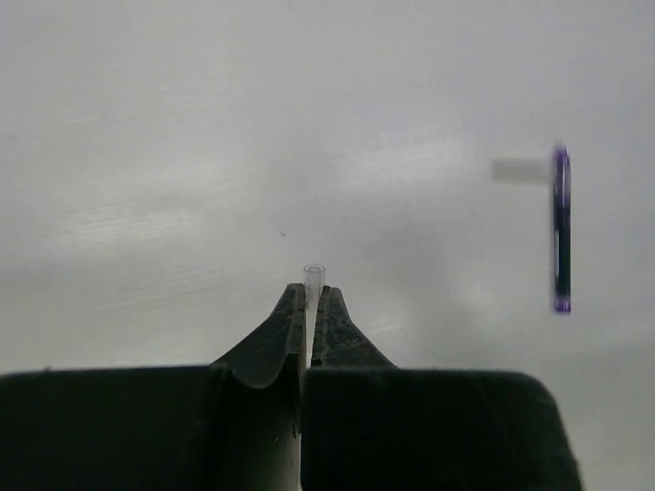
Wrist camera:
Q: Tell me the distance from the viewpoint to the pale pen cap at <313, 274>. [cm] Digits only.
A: 25.9
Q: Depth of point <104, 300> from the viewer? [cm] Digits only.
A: 24.4
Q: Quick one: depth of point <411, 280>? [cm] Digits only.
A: 26.8
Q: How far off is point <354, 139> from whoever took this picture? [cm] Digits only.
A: 25.4
